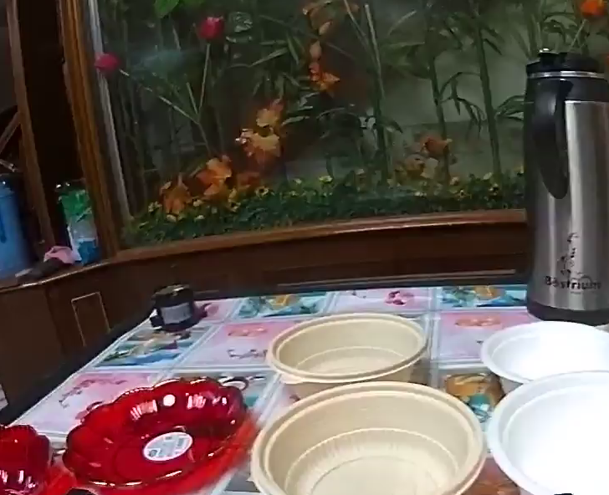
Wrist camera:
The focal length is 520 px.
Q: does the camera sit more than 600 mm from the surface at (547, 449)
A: no
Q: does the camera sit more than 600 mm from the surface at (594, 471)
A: no
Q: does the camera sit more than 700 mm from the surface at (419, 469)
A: no
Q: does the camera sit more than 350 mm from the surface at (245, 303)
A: yes
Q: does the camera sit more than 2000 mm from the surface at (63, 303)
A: no
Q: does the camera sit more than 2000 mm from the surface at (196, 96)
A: no
